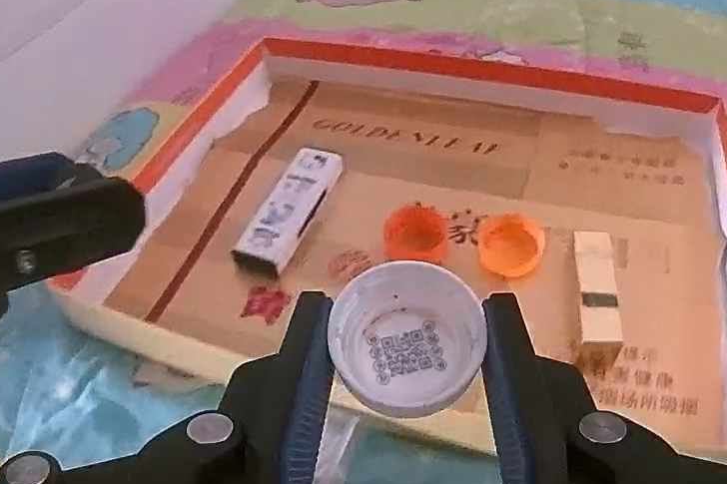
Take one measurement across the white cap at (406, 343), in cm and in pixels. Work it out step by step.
Physical size: about 3.1 cm
Opposite edges: (406, 260), (406, 418)
Apparent size = 418 - 260 = 158 px
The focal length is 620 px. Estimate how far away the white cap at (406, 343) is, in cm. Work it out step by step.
Depth = focal length * physical size / apparent size = 620 * 3.1 / 158 = 12.2 cm
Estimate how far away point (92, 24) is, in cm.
38.2
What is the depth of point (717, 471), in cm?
6.7
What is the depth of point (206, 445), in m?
0.071
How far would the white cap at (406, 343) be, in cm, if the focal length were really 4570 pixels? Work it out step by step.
Depth = focal length * physical size / apparent size = 4570 * 3.1 / 158 = 89.7 cm
